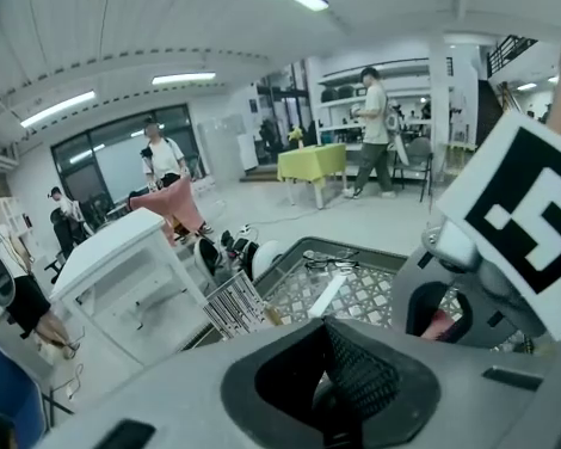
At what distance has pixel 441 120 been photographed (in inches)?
73.58

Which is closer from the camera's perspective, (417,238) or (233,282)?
(233,282)

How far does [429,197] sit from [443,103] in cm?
160.3

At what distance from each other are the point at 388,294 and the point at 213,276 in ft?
4.094

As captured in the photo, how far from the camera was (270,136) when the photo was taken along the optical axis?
5.214 metres

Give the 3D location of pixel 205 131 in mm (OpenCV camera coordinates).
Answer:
(-1964, -2331, 4340)

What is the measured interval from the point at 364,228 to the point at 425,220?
691mm

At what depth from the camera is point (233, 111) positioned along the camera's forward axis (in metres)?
4.616

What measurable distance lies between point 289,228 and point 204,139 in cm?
380.7

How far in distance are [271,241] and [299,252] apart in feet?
1.967

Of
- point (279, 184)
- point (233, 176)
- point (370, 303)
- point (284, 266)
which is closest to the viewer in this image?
point (370, 303)

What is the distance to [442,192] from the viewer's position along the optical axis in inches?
75.86

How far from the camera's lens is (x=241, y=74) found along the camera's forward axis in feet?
12.002

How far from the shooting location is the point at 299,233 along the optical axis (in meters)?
1.912

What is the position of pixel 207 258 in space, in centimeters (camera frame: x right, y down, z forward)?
(-57.4, 25.9, 138.8)

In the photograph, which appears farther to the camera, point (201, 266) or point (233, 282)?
point (201, 266)

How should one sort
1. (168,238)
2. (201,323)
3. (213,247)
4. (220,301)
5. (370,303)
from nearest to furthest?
(220,301) → (370,303) → (201,323) → (213,247) → (168,238)

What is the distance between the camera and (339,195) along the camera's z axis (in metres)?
2.611

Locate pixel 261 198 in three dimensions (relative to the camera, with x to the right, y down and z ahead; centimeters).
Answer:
(-33.7, -46.1, 327.7)

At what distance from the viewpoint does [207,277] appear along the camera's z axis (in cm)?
132.7

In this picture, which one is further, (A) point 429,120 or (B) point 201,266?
(A) point 429,120

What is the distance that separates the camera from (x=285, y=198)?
9.754 ft

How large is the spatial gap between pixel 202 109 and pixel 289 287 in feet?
17.273
